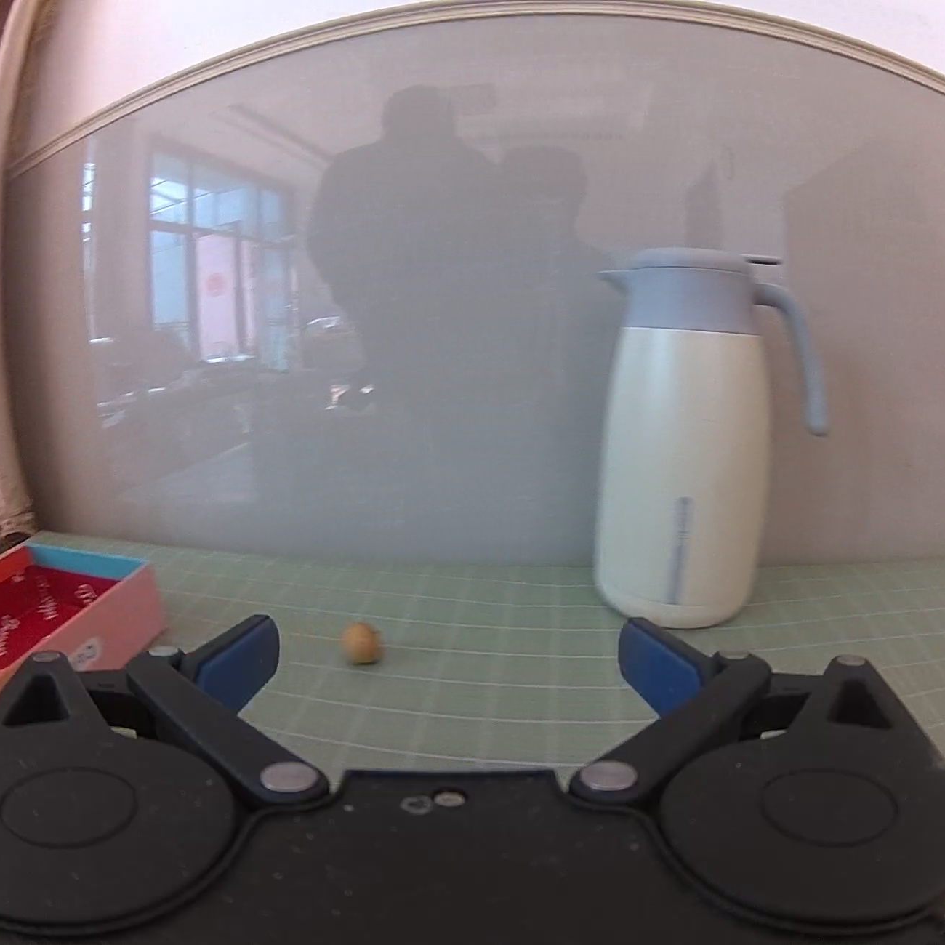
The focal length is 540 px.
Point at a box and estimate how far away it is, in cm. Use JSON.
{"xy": [122, 610], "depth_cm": 32.2}
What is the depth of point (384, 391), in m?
0.49
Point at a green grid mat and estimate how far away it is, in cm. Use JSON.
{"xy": [535, 654], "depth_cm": 34.8}
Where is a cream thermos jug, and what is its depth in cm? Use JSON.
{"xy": [682, 466], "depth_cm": 33.0}
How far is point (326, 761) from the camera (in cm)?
25.6
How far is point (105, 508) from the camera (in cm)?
59.9
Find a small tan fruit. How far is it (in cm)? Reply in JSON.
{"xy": [362, 642], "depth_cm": 33.7}
